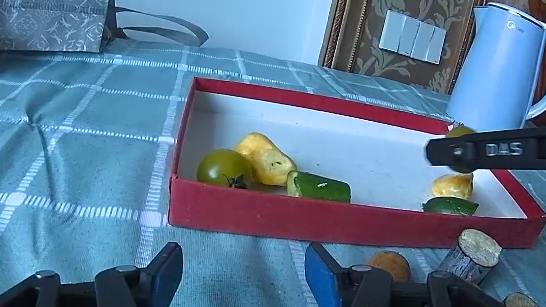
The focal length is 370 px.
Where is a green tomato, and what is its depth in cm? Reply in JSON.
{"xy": [228, 168], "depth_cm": 22.3}
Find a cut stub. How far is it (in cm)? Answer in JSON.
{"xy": [474, 255], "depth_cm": 18.9}
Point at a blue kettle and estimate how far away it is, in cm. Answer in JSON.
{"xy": [493, 92], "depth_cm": 50.7}
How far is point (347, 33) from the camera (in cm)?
72.2
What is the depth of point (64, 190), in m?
0.220
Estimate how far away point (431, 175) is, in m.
0.335
